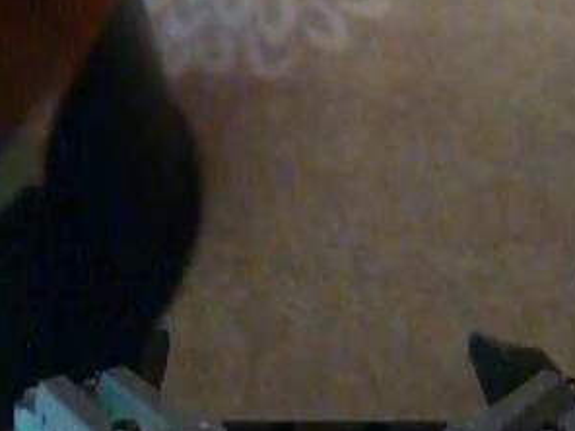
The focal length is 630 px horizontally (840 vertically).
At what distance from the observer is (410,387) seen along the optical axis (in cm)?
35.3

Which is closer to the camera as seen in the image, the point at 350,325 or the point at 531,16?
the point at 350,325

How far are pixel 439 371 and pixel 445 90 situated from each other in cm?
17.9

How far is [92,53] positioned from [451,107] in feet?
0.870

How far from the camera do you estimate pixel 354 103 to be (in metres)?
0.476

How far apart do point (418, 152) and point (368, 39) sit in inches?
4.16

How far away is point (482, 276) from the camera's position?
1.256 feet

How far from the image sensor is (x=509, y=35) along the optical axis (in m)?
0.492

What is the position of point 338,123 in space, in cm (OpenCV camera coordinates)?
(3.8, -5.2, 46.6)

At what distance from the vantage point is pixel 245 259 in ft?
1.356

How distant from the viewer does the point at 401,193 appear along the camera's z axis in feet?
1.393

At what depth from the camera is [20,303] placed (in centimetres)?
34.0

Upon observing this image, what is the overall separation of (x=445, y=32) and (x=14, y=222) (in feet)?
1.128

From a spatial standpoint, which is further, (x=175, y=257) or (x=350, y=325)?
(x=175, y=257)

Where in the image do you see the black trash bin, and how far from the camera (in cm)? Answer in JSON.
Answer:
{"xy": [111, 226], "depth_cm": 35.8}

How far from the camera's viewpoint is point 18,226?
12.56 inches

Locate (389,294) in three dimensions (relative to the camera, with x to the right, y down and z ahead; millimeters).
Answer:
(61, 35, 387)

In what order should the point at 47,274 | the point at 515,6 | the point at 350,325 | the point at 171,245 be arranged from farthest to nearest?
1. the point at 515,6
2. the point at 171,245
3. the point at 350,325
4. the point at 47,274
